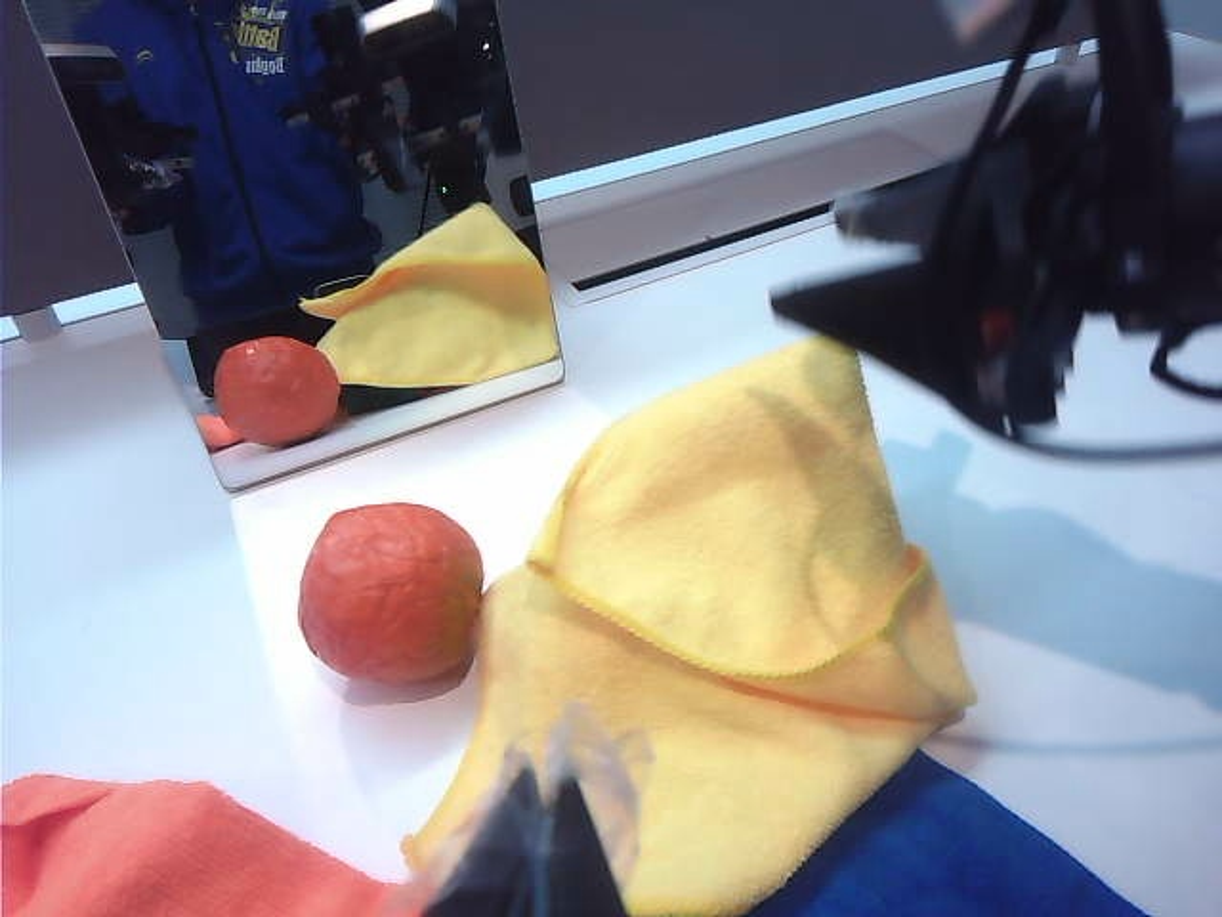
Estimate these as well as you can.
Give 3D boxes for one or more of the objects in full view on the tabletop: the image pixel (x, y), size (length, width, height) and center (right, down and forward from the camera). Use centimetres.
red round fruit: [392, 593], [6.5, 4.7, 7.2], [-8.3, 6.2, 34.4] cm

